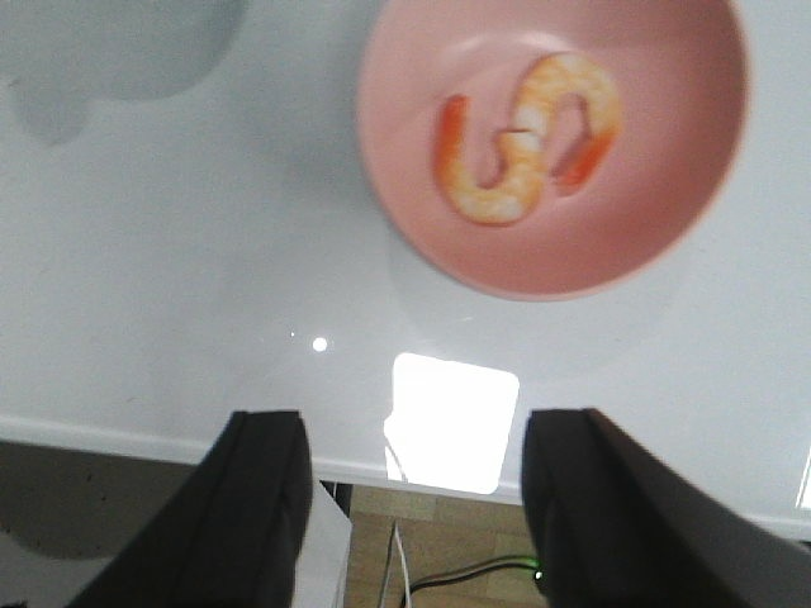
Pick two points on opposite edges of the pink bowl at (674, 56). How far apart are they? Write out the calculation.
Physical span ≈ 12.8 cm
Edge pixels: (363, 150), (734, 150)
Span in the image = 734 - 363 = 371 px
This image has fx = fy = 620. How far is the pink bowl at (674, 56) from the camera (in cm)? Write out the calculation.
Depth = focal length × physical span / span in the image = 620 × 12.8 / 371 = 21.4 cm
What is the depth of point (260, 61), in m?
0.261
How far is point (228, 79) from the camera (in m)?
0.260
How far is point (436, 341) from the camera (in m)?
0.273
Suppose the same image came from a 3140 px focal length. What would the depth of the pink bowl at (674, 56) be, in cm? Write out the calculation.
Depth = focal length × physical span / span in the image = 3140 × 12.8 / 371 = 108.3 cm
